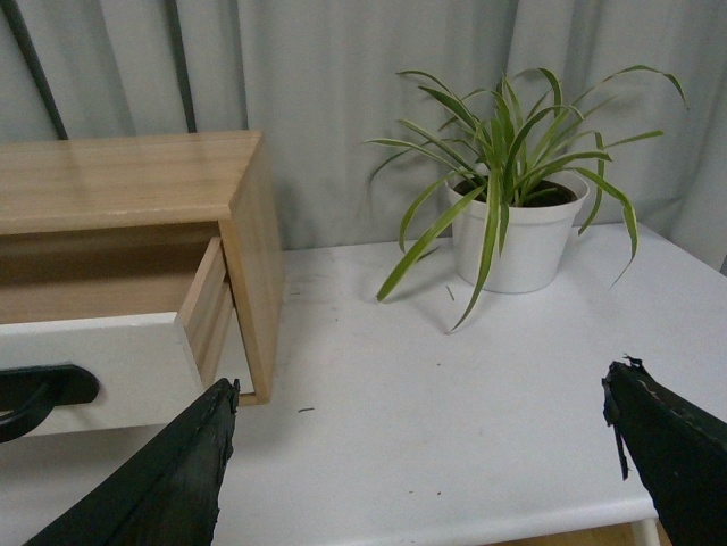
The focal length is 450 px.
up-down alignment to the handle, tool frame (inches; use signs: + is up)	-3.9
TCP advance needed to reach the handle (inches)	3.8
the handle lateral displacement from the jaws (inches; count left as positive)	7.2
